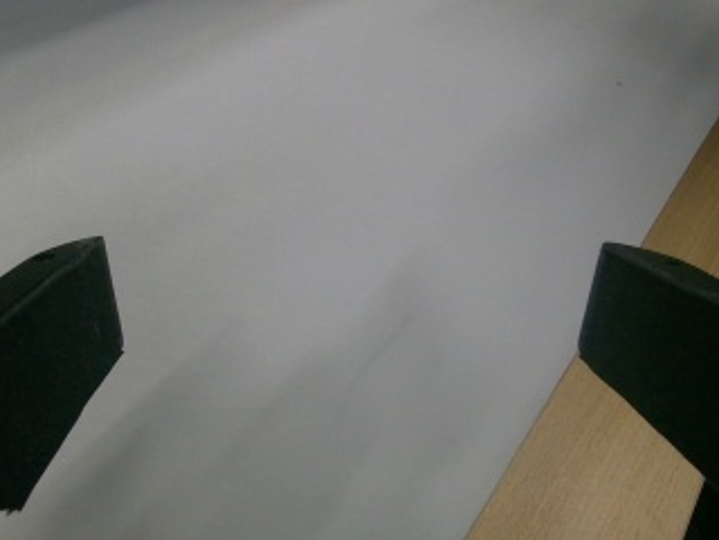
<question>does the spot at (596, 201) sit further than 9 cm away from the lens
Write 1 for yes and 0 for no.</question>
<answer>1</answer>
<question>Determine whether the spot at (79, 52) is positioned at a distance of less than 40 cm from the camera. Write 1 for yes and 0 for no.</question>
<answer>1</answer>
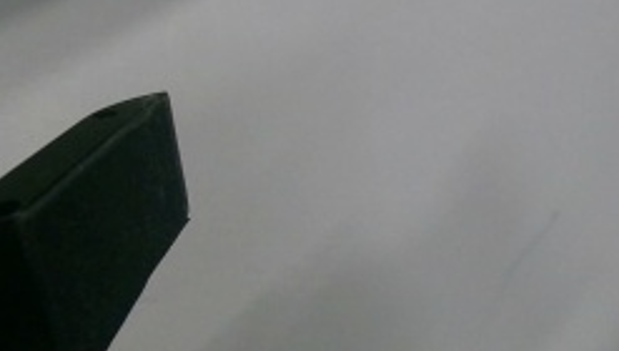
<question>does the spot at (129, 43) sit further than 8 cm away from the lens
Write 1 for yes and 0 for no.</question>
<answer>1</answer>
<question>Determine whether the spot at (342, 284) is positioned at a distance of less than 10 cm from the camera. Write 1 for yes and 0 for no.</question>
<answer>0</answer>
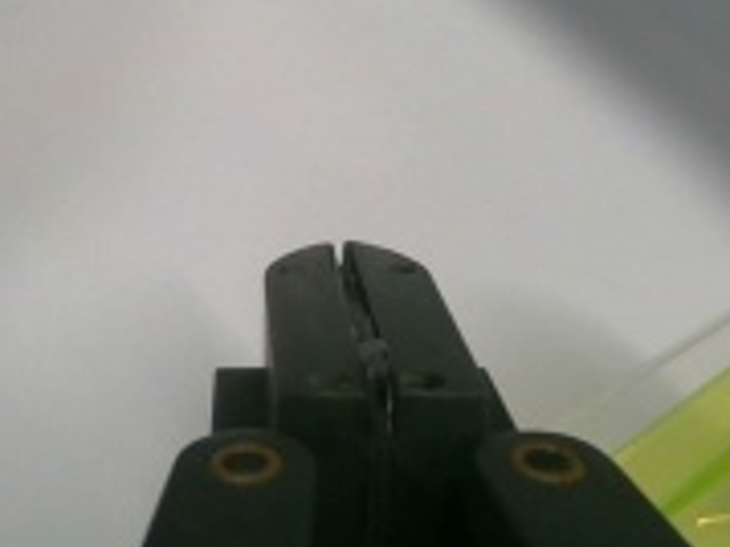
<question>does the spot at (634, 446) sit further than 17 cm away from the lens
Write 1 for yes and 0 for no.</question>
<answer>0</answer>
<question>Determine whether the spot at (218, 504) is positioned at a distance of less than 5 cm from the camera. Write 1 for yes and 0 for no.</question>
<answer>0</answer>
